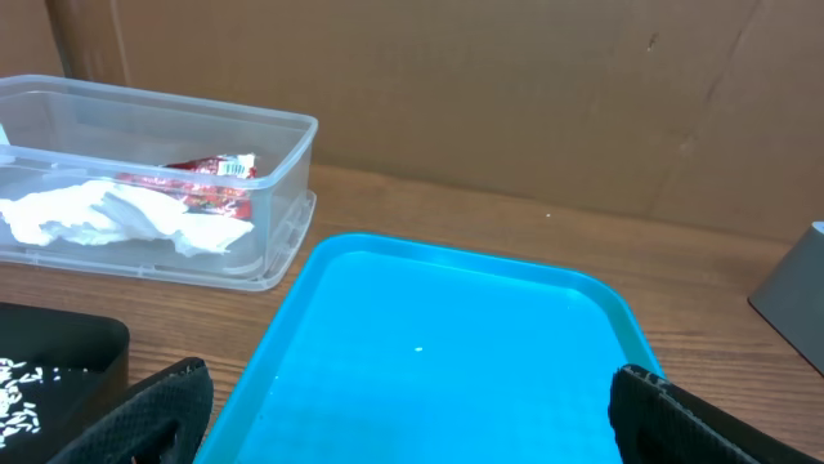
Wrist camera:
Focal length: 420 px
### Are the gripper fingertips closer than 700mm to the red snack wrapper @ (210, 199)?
Yes

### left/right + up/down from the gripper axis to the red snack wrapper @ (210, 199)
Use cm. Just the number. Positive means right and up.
(-15.6, -4.5)

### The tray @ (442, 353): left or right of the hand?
right

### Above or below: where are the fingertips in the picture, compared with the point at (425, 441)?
Above

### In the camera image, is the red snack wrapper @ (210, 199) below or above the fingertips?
Above

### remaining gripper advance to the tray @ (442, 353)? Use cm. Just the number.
18.1

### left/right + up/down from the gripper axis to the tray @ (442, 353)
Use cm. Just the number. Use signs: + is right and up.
(2.2, -15.6)

